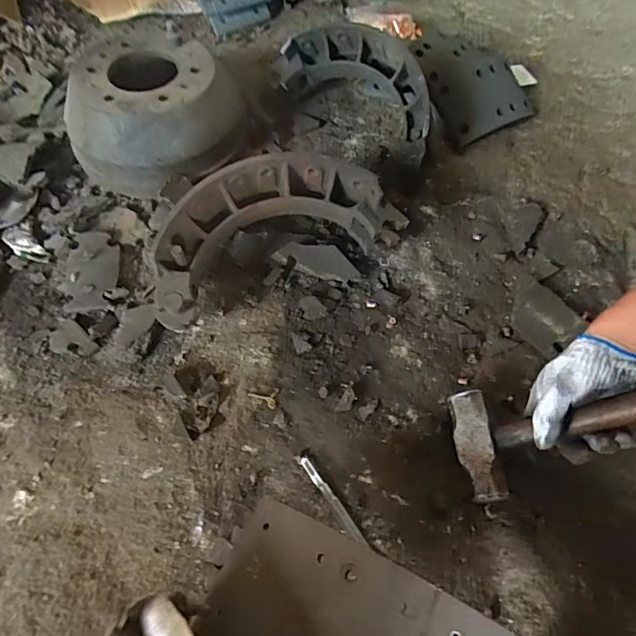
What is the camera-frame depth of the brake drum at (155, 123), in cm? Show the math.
Opposite edges: (63, 112), (246, 112)
Real size across the line of sight ~ 30.1 cm
Size in the image = 246 - 63 = 183 px
Focal length ~ 450 px
Distance = focal length * real size / size in the image = 450 * 30.1 / 183 = 74.0 cm
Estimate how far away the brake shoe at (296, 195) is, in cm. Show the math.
Opposite edges: (156, 317), (402, 214)
Real size across the line of sight ~ 37.7 cm
Size in the image = sqrt((402 - 156)**2 + (317 - 214)**2) = 267 px
Distance = focal length * real size / size in the image = 450 * 37.7 / 267 = 63.5 cm
